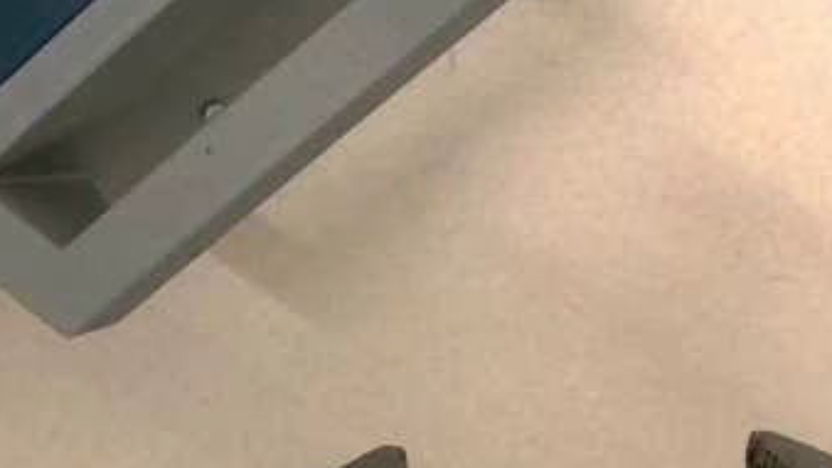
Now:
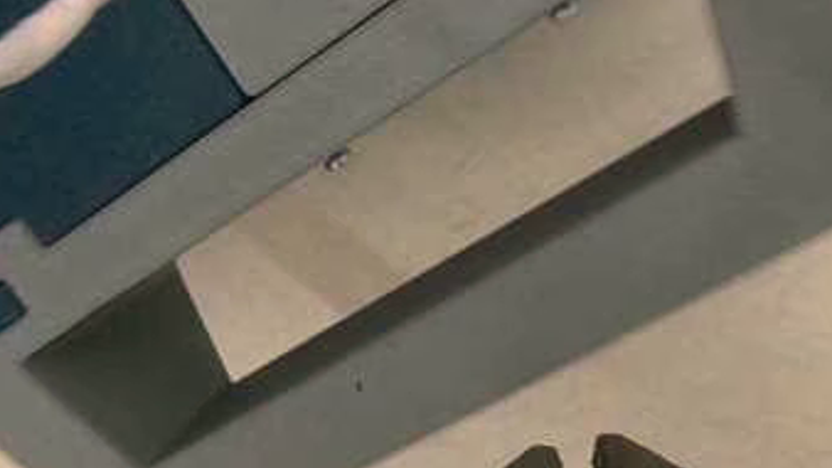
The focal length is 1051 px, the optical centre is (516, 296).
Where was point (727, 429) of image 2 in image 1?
[432, 177]
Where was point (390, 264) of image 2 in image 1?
hidden
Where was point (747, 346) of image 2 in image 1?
[434, 104]
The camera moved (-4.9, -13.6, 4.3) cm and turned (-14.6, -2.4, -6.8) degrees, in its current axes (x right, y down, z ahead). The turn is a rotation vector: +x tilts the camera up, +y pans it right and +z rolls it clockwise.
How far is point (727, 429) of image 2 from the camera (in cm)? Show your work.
Match in image 1: (432, 177)
Lens distortion: small
Corrected for the turn = (432, 177) rotated by (14.6, 2.4, 6.8) degrees = (504, -115)
Disparity in y = -115 − 429 = -544 px
Pixels from centre = -115 − 296 = -411 px
Depth = (focal length × move down − pixels from centre × move ahead) ÷ disparity = (1051 × (-13.6) − (-411) × 4.3) ÷ (-544) = (-14293.6 − (-1767.3)) ÷ (-544) = -12526.3 ÷ (-544) = 23.0 cm
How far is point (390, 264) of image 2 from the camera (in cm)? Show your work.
Match in image 1: hidden, so can't triangulate
Estimated depth ≈ 23.3 cm
